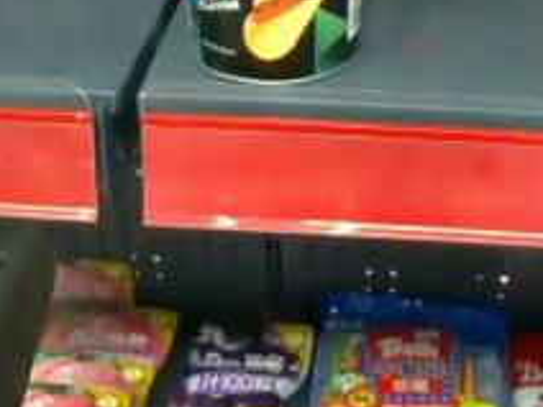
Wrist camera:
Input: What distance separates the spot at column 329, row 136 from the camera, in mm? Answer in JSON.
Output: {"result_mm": 292}
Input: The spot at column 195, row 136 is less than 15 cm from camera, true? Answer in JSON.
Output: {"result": false}
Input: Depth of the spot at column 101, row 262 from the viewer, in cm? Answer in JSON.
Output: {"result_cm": 77.9}
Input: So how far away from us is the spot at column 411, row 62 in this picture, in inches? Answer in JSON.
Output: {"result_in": 12.5}
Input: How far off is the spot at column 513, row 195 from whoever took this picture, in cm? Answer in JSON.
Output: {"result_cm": 28.7}
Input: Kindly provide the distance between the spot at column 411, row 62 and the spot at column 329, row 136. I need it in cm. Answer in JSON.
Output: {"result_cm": 5.1}
